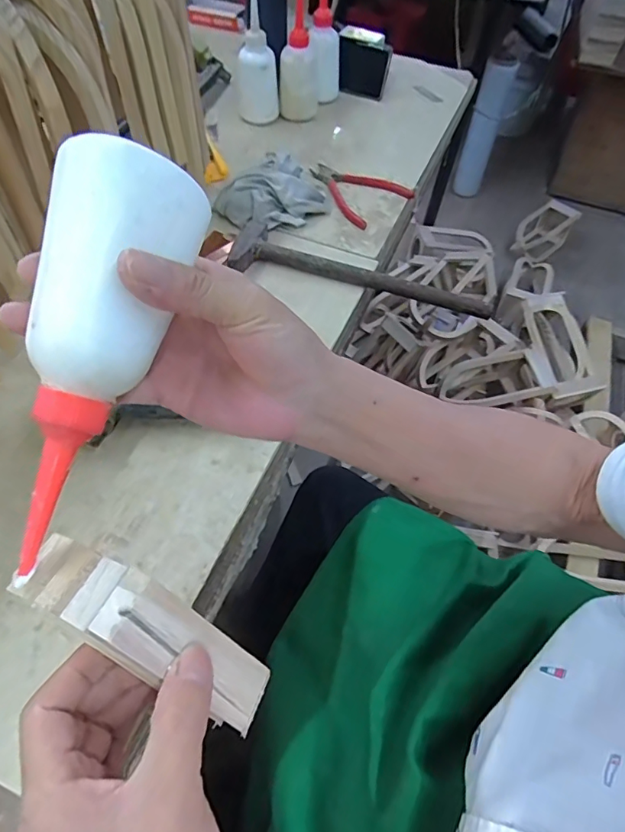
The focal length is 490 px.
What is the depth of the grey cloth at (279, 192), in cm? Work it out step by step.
Opposite edges: (212, 203), (330, 203)
True size parallel to the image plane ≈ 15.6 cm
Size in pixels = 330 - 212 = 118 px
Distance = focal length · true size / size in pixels = 490 · 15.6 / 118 = 64.8 cm
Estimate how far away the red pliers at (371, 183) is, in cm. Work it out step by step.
Opposite edges: (310, 170), (415, 196)
True size parallel to the image plane ≈ 15.3 cm
Size in pixels = √((415 - 310)² + (196 - 170)²) = 108 px
Distance = focal length · true size / size in pixels = 490 · 15.3 / 108 = 69.4 cm
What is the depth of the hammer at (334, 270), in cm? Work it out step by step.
Opposite edges: (227, 255), (491, 307)
True size parallel to the image plane ≈ 32.1 cm
Size in pixels = √((491 - 227)² + (307 - 255)²) = 269 px
Distance = focal length · true size / size in pixels = 490 · 32.1 / 269 = 58.5 cm
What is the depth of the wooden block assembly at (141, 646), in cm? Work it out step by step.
Opposite edges: (38, 556), (260, 703)
True size parallel to the image plane ≈ 12.0 cm
Size in pixels = √((260 - 38)² + (703 - 556)²) = 266 px
Distance = focal length · true size / size in pixels = 490 · 12.0 / 266 = 22.1 cm
